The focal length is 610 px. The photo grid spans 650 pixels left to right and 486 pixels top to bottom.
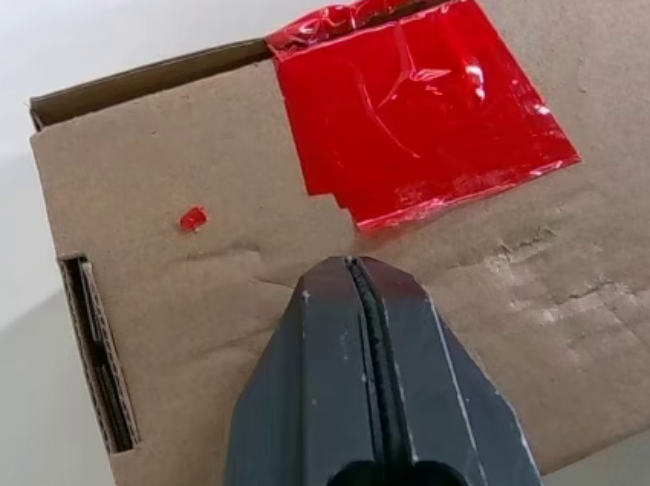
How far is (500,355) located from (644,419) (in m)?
0.03

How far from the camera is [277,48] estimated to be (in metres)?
0.12

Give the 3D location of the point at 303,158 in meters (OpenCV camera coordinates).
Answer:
(-0.004, -0.016, 0.111)

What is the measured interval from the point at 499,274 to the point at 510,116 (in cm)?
3.2

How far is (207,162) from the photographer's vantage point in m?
0.11

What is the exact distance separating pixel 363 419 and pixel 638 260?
0.223 feet

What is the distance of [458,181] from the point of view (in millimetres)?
111

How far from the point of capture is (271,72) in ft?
0.38

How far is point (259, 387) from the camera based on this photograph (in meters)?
0.07

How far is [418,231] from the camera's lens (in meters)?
0.11

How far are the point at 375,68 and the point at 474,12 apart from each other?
2.6cm

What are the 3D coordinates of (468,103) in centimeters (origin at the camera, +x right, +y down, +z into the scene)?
(2.7, -2.7, 11.6)

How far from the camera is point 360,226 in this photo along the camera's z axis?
10.7cm

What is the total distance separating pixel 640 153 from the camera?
11.4cm

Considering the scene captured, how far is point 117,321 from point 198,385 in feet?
0.06

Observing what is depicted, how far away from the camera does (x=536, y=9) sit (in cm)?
12.6

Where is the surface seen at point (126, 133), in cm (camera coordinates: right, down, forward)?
(-3.7, -2.0, 11.1)

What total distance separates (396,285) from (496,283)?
0.086ft
